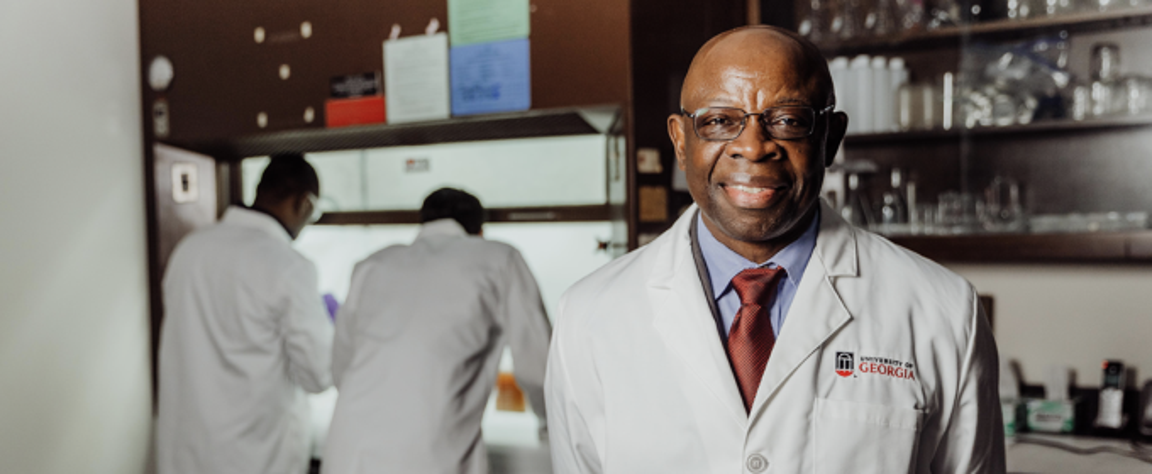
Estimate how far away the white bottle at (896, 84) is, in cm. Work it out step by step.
Edge pixels: (897, 57), (899, 129)
Physical size ≈ 20.2 cm
Apparent size = √((899 - 897)² + (129 - 57)²) = 72 px
Focal length ≈ 810 px
Distance = focal length · physical size / apparent size = 810 · 20.2 / 72 = 227.2 cm
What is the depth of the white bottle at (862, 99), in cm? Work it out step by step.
Edge pixels: (860, 55), (860, 133)
Physical size ≈ 21.9 cm
Apparent size = 133 - 55 = 78 px
Distance = focal length · physical size / apparent size = 810 · 21.9 / 78 = 227.4 cm
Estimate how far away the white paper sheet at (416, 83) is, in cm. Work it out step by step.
Edge pixels: (416, 36), (416, 121)
Physical size ≈ 23.7 cm
Apparent size = 121 - 36 = 85 px
Distance = focal length · physical size / apparent size = 810 · 23.7 / 85 = 225.8 cm
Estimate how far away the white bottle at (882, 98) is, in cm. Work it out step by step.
Edge pixels: (883, 56), (882, 132)
Physical size ≈ 21.0 cm
Apparent size = √((883 - 882)² + (132 - 56)²) = 76 px
Distance = focal length · physical size / apparent size = 810 · 21.0 / 76 = 223.8 cm
